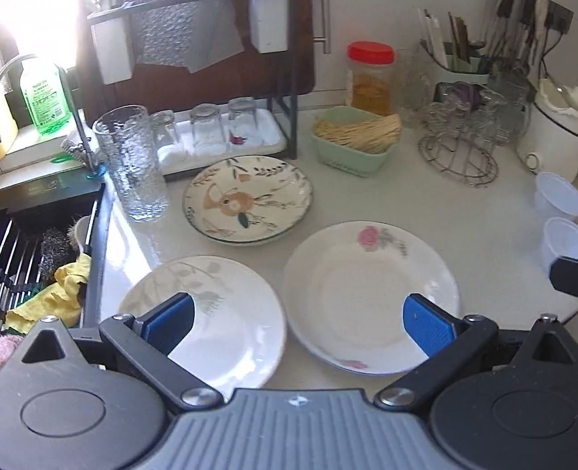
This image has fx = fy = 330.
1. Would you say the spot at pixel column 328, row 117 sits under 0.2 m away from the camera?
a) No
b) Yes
a
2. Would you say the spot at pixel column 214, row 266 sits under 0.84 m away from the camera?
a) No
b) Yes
b
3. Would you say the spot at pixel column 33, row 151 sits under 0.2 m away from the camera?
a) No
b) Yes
a
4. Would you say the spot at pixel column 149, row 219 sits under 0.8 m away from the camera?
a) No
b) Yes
b
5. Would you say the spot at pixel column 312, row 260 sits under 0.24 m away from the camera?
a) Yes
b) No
b
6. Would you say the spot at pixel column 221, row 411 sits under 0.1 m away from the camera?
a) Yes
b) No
a
